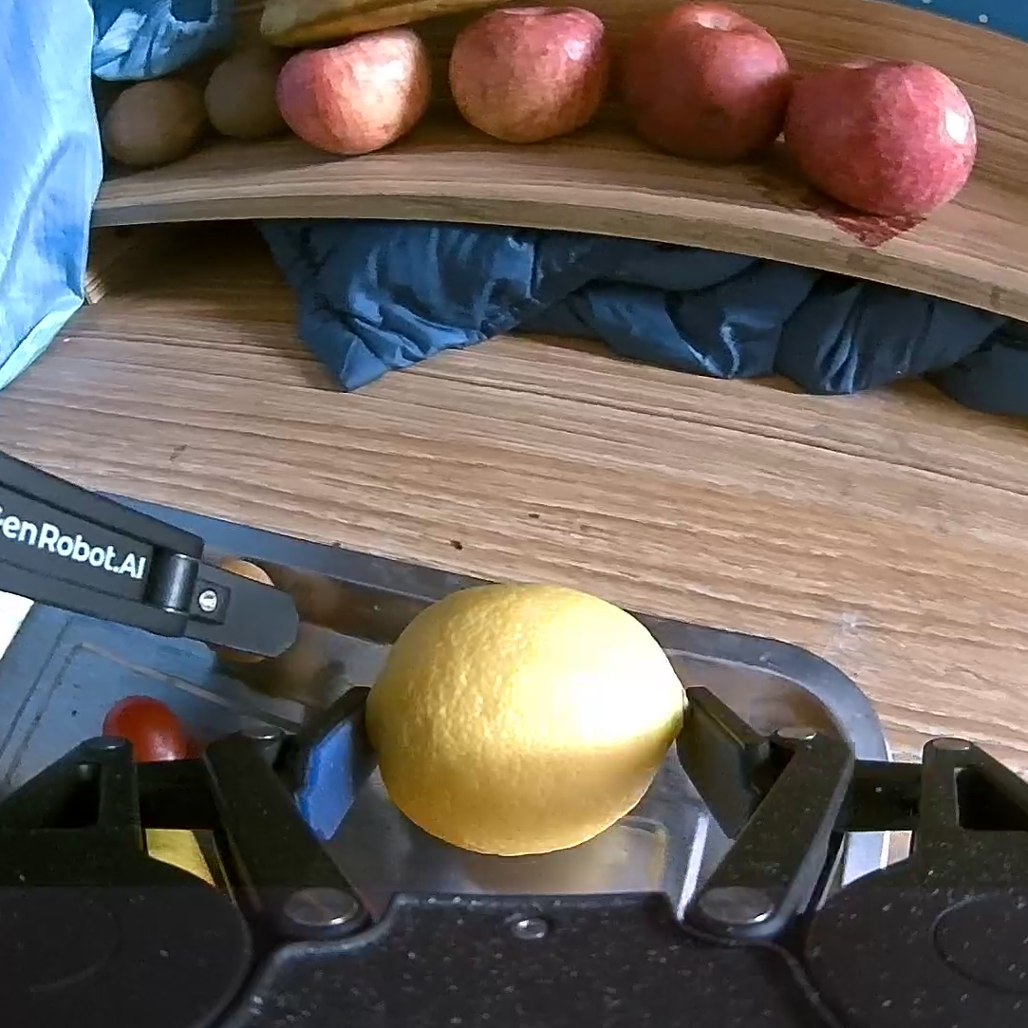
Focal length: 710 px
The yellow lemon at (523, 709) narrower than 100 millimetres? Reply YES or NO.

YES

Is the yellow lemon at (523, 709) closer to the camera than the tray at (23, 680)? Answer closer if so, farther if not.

Closer

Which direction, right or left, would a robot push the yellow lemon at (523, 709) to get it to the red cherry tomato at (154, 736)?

Left

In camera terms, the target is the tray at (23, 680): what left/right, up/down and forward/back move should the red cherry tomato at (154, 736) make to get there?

Left: 80 millimetres / up: 3 millimetres / forward: 34 millimetres

